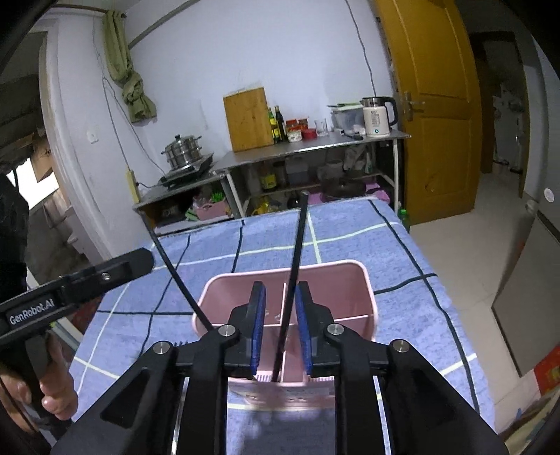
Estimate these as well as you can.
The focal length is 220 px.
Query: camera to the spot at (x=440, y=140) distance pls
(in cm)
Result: 104.8
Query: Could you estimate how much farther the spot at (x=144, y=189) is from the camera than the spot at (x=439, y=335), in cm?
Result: 116.2
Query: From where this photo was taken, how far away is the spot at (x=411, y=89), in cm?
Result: 89.1
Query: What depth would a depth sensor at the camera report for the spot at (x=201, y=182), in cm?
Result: 116.3
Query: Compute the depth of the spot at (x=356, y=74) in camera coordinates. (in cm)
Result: 115.4
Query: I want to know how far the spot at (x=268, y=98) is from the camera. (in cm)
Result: 129.9
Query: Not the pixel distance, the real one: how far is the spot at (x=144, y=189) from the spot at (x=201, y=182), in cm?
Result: 58.6
